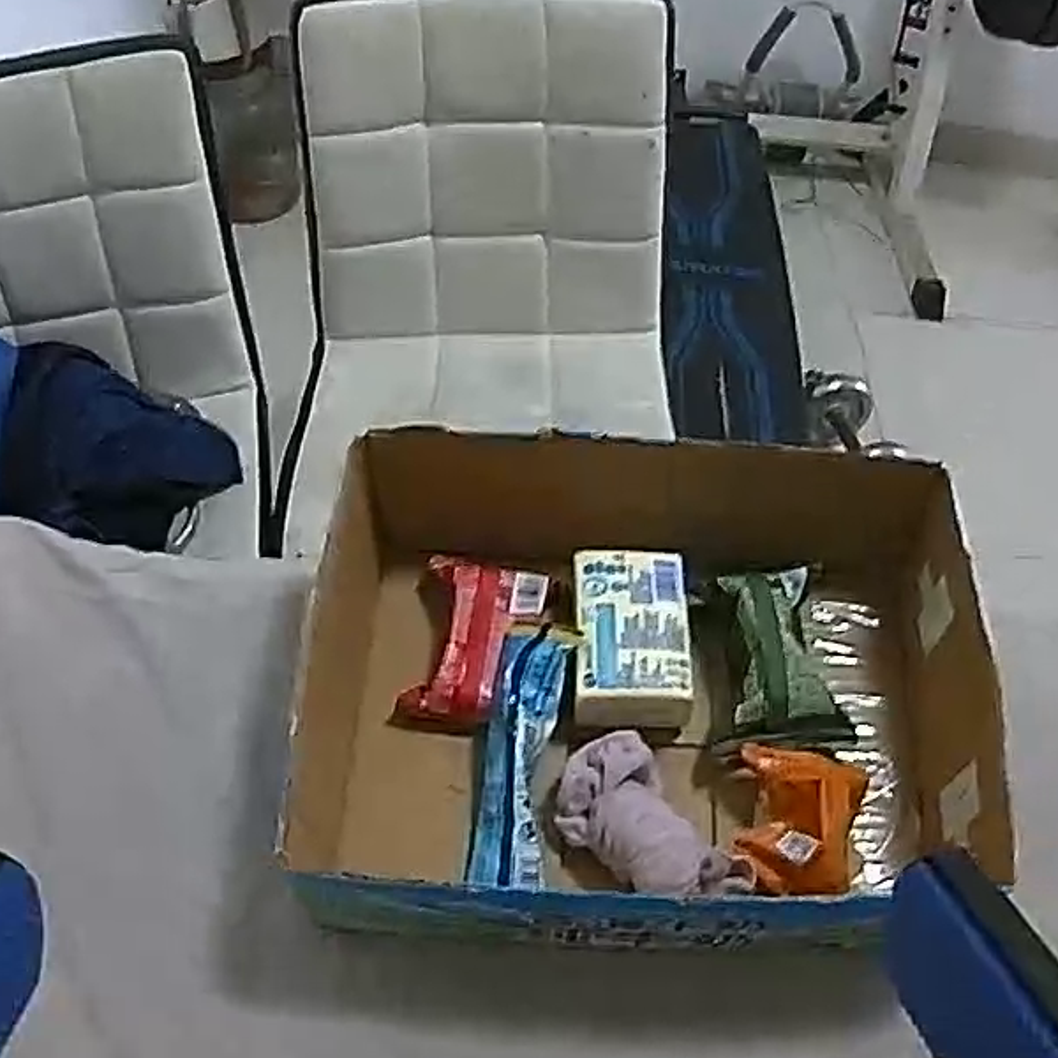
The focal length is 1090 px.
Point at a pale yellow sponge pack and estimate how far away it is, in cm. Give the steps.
Position in the image: (630, 637)
Edges: (632, 550), (635, 726)
Size in the image = √((635 − 632)² + (726 − 550)²) = 176 px
True size ≈ 9.5 cm
Depth = focal length × true size ÷ size in the image = 1090 × 9.5 ÷ 176 = 58.8 cm
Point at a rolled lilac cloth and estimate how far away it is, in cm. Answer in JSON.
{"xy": [635, 813], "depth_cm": 49.3}
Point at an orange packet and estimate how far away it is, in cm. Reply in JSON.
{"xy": [792, 819], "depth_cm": 49.6}
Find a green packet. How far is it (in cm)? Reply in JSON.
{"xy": [769, 656], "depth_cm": 52.7}
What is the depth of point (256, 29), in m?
1.729
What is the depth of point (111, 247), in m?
1.031
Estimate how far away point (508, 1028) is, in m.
0.477
